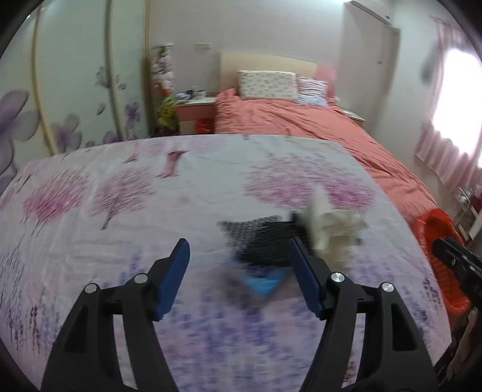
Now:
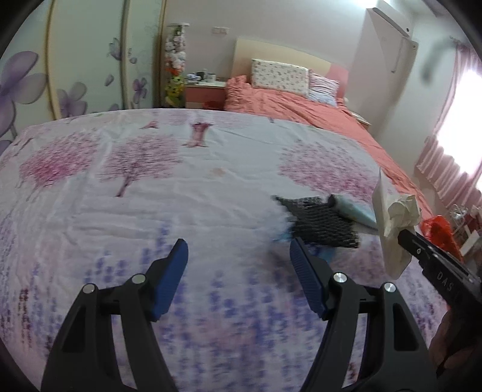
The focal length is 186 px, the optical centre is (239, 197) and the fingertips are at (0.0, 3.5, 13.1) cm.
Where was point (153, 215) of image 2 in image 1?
[129, 244]
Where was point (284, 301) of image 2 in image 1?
[236, 318]
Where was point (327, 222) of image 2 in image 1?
[279, 242]
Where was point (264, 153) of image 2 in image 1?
[231, 175]
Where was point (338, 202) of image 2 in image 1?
[302, 216]
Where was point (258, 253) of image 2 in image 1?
[213, 274]
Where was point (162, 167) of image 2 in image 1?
[138, 200]
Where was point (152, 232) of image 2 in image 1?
[128, 258]
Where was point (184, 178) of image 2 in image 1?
[155, 209]
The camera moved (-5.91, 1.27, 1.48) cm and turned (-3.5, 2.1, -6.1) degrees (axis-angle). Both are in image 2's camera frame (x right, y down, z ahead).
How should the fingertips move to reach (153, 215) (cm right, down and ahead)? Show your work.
Match in image 1: (129, 244)
Lens distortion: too large to triangulate
Estimated depth: about 17.8 cm
Right of the camera: about -9.0 cm
Down from the camera: about 1.9 cm
From the fingertips = (right, down, depth) - fingertips = (-9.0, 1.9, 17.8) - (0.0, 3.5, 13.1) = (-9.0, -1.6, 4.7) cm
Would closing now pinch that exact spot? no
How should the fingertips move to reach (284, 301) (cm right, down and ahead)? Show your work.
Match in image 1: (236, 318)
Lens distortion: too large to triangulate
Estimated depth: about 13.8 cm
Right of the camera: about 3.9 cm
Down from the camera: about 9.0 cm
From the fingertips = (right, down, depth) - fingertips = (3.9, 9.0, 13.8) - (0.0, 3.5, 13.1) = (3.9, 5.5, 0.7) cm
Would closing now pinch that exact spot? no
